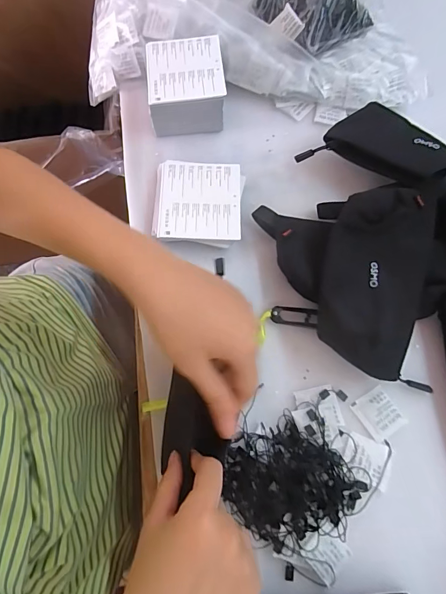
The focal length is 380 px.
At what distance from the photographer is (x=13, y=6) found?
2.712 ft

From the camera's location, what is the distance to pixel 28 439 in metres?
0.296

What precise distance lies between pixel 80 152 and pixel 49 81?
0.613m

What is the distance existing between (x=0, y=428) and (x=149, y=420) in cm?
15.5

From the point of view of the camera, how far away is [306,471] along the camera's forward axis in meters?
0.380

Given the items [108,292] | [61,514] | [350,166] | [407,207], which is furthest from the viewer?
[108,292]

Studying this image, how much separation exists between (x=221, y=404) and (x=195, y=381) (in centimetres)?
2.5

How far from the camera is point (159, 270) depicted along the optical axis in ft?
0.828

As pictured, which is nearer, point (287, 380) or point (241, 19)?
point (287, 380)

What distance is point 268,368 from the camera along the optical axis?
416 millimetres

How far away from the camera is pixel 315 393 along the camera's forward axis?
1.348 feet

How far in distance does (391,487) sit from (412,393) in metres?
0.091

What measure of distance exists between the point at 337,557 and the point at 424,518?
0.088 meters

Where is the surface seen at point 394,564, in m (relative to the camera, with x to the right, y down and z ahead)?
(0.145, 0.231, 0.381)

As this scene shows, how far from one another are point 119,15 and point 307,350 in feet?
1.591

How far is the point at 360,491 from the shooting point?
0.392m

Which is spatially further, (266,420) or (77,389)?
(266,420)

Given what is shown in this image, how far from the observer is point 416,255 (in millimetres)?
408

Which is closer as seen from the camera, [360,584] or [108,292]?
[360,584]

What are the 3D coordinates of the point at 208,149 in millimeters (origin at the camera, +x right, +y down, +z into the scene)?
(-21, -193, 477)

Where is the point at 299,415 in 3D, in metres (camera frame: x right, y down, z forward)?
(0.070, 0.113, 0.398)

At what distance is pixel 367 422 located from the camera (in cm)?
40.9

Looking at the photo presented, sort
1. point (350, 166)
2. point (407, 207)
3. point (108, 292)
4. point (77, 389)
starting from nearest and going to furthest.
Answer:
point (77, 389), point (407, 207), point (350, 166), point (108, 292)
